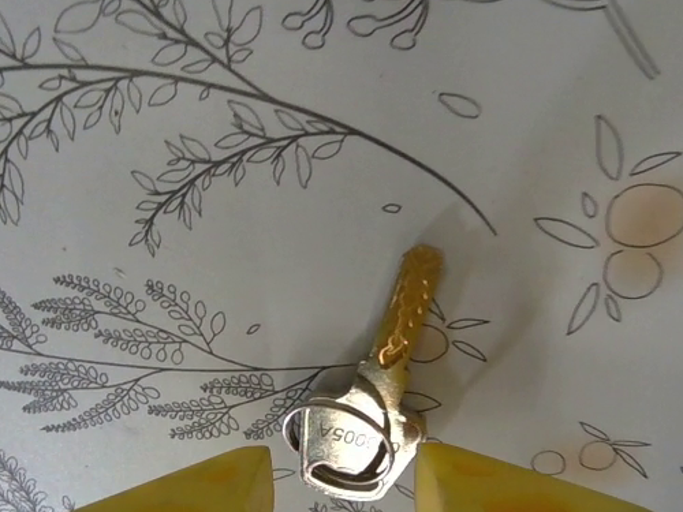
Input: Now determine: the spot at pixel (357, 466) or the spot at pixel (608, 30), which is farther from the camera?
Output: the spot at pixel (357, 466)
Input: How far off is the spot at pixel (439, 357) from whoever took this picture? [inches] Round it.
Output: 4 inches
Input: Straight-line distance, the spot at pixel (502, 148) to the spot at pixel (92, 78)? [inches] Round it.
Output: 3 inches
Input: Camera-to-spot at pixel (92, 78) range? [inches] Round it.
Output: 4 inches
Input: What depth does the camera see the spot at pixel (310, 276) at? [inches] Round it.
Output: 4 inches
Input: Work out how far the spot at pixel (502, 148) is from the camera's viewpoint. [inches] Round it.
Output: 3 inches
